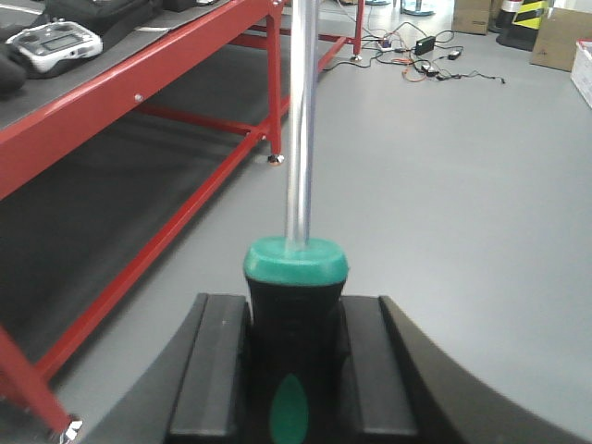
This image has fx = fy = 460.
please estimate depth for the surface at (35, 405)
[m] Return JSON.
Answer:
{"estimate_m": 1.02}
Would you say the surface at (8, 407) is behind the surface at (258, 190), depth-wise, from the camera's view? Return JSON.
Answer:
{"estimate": false}
depth of the surface at (473, 73) relative to the surface at (18, 92), how much more
[m] Return JSON.
Answer:
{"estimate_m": 2.08}
Please estimate how far the surface at (448, 93) lies from the surface at (473, 73). [m] Return JSON.
Answer:
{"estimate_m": 0.40}
How far is the surface at (435, 105) from where the picture was taken in m? Return JSON.
Answer:
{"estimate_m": 2.64}
The surface at (8, 407) from the surface at (35, 405), distance in m? Return JSON.
Answer:
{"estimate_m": 0.27}
Less than 4 m between the lens and the surface at (448, 93)? Return JSON.
Answer:
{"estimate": true}
